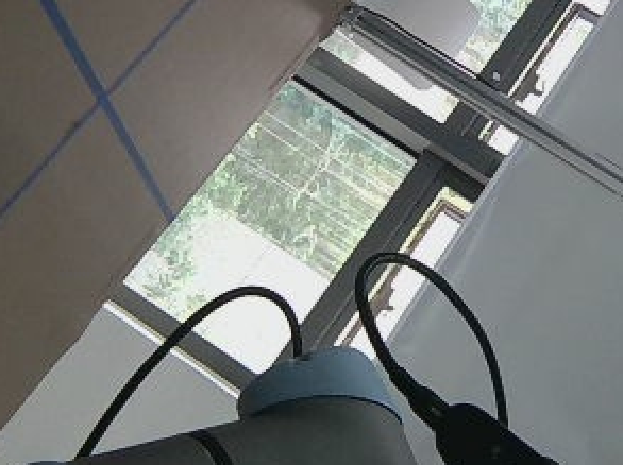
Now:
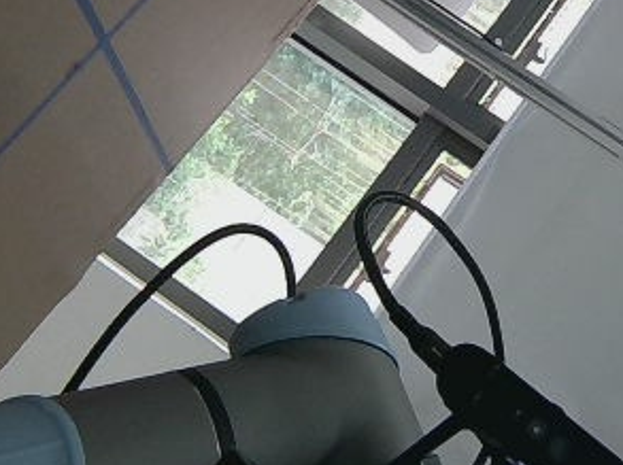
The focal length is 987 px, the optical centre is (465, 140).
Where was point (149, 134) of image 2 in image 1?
[150, 186]
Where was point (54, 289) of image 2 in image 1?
[58, 343]
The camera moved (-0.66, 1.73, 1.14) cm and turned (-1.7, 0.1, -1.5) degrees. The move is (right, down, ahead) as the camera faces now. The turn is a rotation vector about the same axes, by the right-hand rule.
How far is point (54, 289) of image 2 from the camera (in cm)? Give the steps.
Match in image 1: (58, 343)
Lens distortion: small
Corrected for the turn = (58, 343) rotated by (1.7, -0.1, 1.5) degrees = (53, 302)
Shift in y = 302 - 289 = 13 px
Pixels from centre = 302 - 140 = 162 px
Depth = (focal length * move down - pixels from centre * move ahead) / shift = (987 * 1.73 - 162 * 1.14) / 13 = (1707.51 - 184.68) / 13 = 1522.83 / 13 = 117.1 cm
